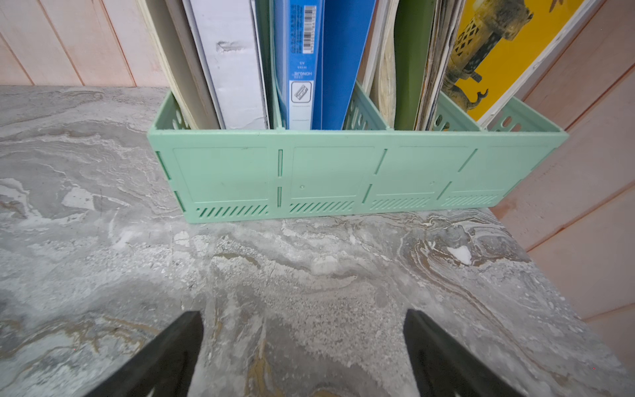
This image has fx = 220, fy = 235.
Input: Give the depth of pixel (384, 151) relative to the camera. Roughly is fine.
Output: 17 centimeters.
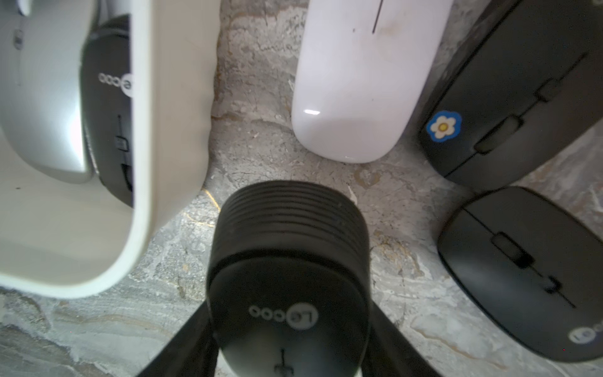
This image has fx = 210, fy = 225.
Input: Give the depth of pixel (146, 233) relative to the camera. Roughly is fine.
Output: 7 centimeters.
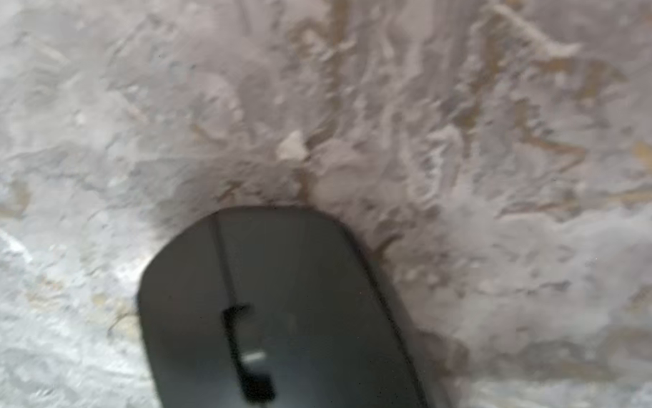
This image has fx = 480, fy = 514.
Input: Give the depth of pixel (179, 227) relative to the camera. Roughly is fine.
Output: 11 centimeters.
